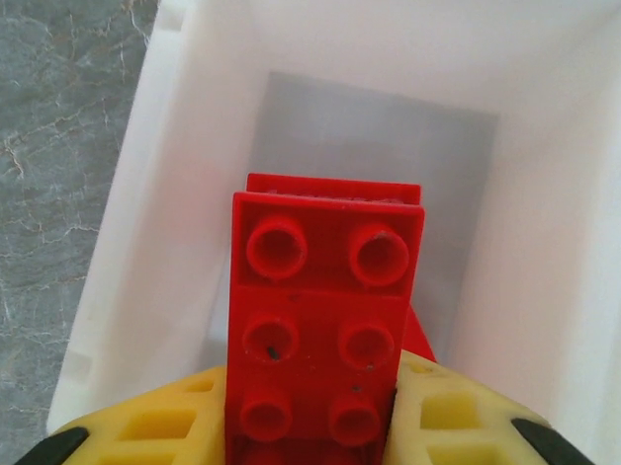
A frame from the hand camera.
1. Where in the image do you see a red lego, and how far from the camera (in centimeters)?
(x=323, y=322), 6.5 centimeters
